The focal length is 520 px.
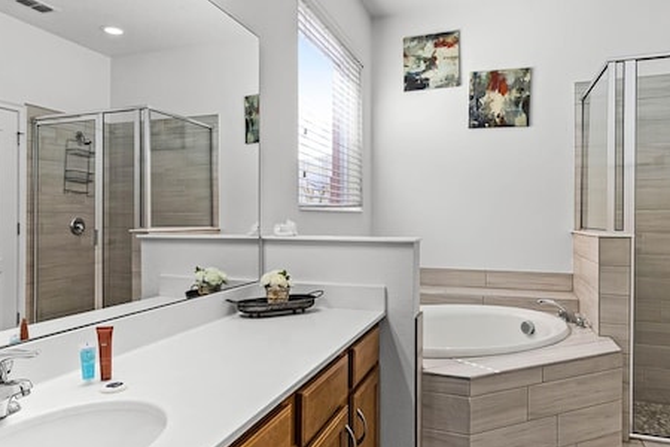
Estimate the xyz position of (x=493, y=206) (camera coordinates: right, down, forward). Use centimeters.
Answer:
(111, -12, 366)

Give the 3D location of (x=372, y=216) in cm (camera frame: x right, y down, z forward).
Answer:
(29, -5, 396)

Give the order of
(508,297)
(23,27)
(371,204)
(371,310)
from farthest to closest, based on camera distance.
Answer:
1. (371,204)
2. (508,297)
3. (371,310)
4. (23,27)

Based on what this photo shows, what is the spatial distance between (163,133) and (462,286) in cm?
259

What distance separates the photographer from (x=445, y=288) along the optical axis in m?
3.65

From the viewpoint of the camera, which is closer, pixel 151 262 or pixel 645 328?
pixel 151 262

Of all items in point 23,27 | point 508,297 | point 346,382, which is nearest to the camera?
point 23,27

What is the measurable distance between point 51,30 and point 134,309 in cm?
77

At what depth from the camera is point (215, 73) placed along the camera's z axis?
1885 mm

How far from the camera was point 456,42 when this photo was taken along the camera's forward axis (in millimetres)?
3697

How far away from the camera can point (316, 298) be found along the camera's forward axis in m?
2.09

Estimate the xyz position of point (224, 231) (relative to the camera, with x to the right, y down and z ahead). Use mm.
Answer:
(-430, 32, 2008)

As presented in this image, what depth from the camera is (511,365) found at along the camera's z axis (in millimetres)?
2141

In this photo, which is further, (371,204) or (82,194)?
(371,204)

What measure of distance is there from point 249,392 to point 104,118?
2.73ft

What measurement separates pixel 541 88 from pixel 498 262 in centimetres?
122

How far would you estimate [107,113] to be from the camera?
1403 mm

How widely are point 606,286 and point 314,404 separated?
2.03 m

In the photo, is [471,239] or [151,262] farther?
[471,239]

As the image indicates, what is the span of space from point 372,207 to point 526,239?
3.66 ft

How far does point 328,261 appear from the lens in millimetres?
2125

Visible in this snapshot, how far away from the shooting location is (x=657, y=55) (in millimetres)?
2771

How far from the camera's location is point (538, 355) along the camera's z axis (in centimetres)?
228
